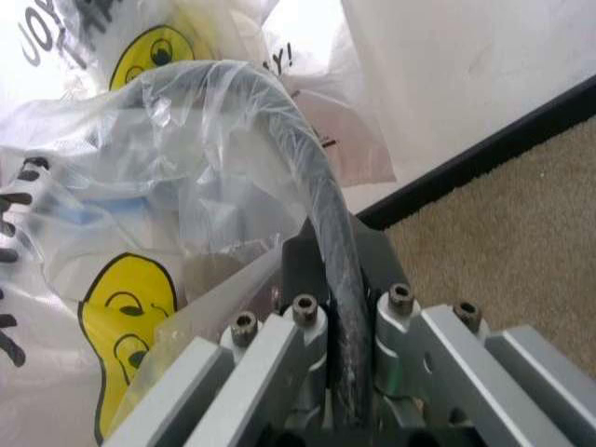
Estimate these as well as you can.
Which of these is closer to the viewer: point (x=25, y=71) or the bag at pixel (x=122, y=318)? the bag at pixel (x=122, y=318)
Could you estimate how far point (x=548, y=33) is from the camera? 385 millimeters
Between point (x=48, y=294) and point (x=571, y=247), what's closest to the camera? point (x=48, y=294)
please estimate depth for point (x=443, y=72) 401 millimeters
What's the spatial distance between point (x=405, y=250) and the bag at pixel (x=122, y=318)? 449 millimeters
Tell me the distance from the camera to point (x=405, y=250). 508 millimeters
What's the as-the-crow-flies distance from point (x=25, y=71) to point (x=443, y=72)? 504 millimeters
How far back from the lens is point (x=521, y=271)? 408 millimeters
